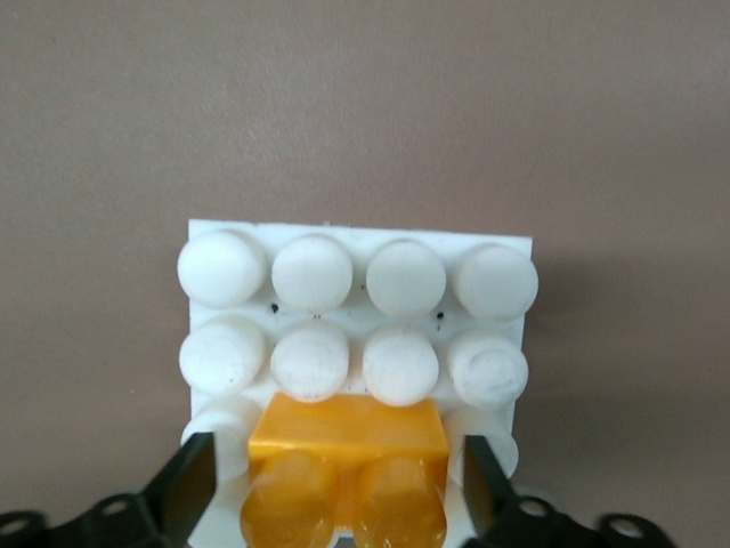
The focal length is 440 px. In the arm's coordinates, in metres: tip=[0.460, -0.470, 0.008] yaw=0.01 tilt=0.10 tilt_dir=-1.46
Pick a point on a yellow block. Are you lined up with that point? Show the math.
Yellow block: pixel (350, 462)
Spot straight below the gripper: (340, 446)
Gap right in the picture ~ 0.004 m
Gap up in the picture ~ 0.009 m, after correcting for the viewing angle (in raw pixels, the point is below the landing spot)
Picture right, in the arm's axes = (cos(yaw), sin(yaw)) = (cos(0.01), sin(0.01)) = (1.000, 0.010)
Picture up, in the arm's axes = (-sin(yaw), cos(yaw)) = (-0.010, 1.000)
Move = gap right * picture right + gap up * picture up = 0.004 * (1.000, 0.010) + 0.009 * (-0.010, 1.000) = (0.004, 0.009) m
Goal = tip + move = (0.460, -0.470) + (0.004, 0.009) = (0.464, -0.461) m
Distance to move = sqrt(0.004**2 + 0.009**2) = 0.010 m
Lined up (within 0.02 m)? 0.010 < 0.02, so yes
